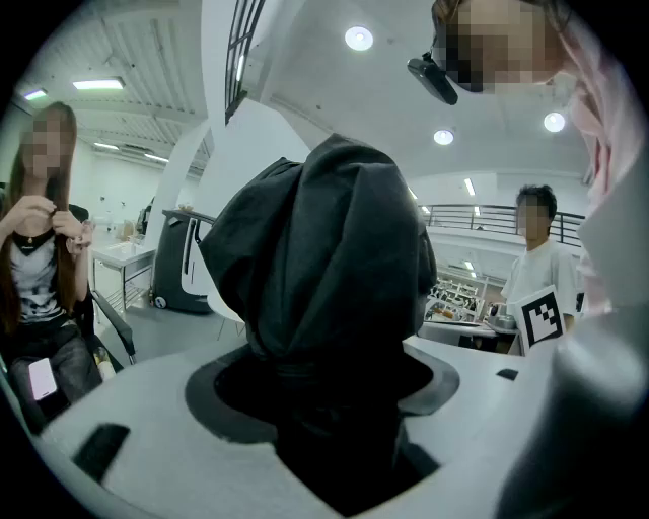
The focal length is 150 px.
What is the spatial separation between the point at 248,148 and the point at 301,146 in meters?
1.142

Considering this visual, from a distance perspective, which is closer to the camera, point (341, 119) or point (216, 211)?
point (216, 211)

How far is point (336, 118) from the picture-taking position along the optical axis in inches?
182.09

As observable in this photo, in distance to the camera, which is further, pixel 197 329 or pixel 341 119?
pixel 341 119

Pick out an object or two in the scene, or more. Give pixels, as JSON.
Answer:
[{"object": "folded black umbrella", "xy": [325, 253]}]

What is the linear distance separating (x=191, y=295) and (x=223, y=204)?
1.855m

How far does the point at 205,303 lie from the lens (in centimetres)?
137.5

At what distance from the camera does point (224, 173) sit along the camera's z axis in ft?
7.623

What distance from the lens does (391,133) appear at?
13.902 ft

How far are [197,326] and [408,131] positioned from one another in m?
6.732

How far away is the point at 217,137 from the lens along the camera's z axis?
77.13 inches

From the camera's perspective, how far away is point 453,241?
379.8 centimetres

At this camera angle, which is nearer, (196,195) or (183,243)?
(183,243)

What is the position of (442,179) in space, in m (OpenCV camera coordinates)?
(4.489, -3.016, 4.604)

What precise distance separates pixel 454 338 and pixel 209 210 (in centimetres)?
327.3

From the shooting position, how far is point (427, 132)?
10.900 ft

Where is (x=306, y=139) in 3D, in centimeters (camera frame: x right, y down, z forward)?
(-84.9, -570.6, 619.0)

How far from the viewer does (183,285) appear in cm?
123.0
